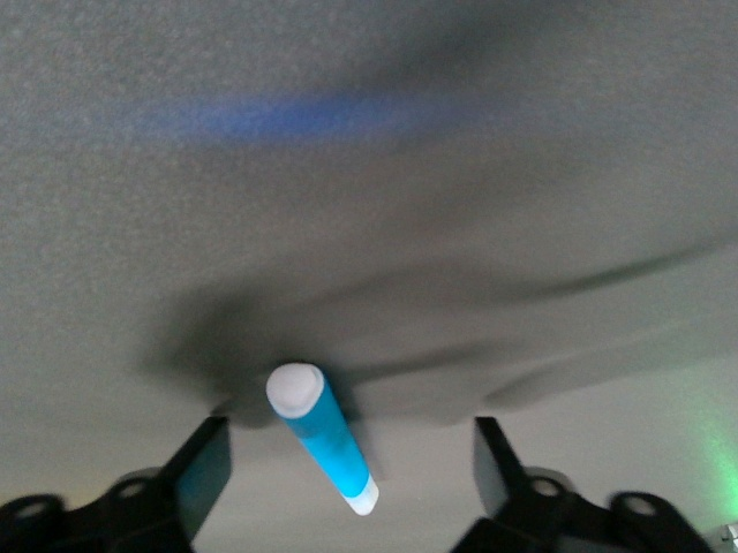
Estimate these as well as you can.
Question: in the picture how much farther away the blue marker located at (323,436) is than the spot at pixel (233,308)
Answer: 1.1 in

